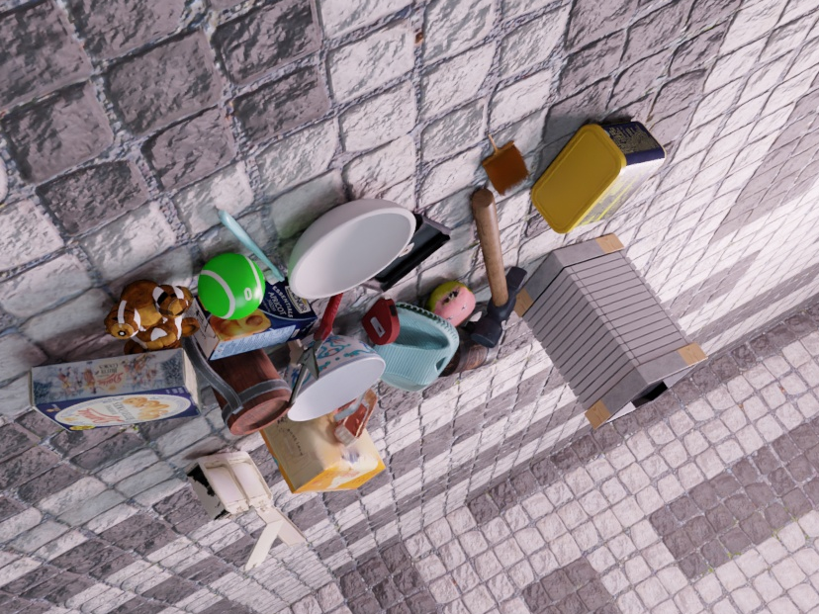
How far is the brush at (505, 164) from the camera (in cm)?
102.3
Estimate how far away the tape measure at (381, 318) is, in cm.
119.9
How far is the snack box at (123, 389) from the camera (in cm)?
91.6
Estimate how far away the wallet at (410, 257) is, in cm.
107.0
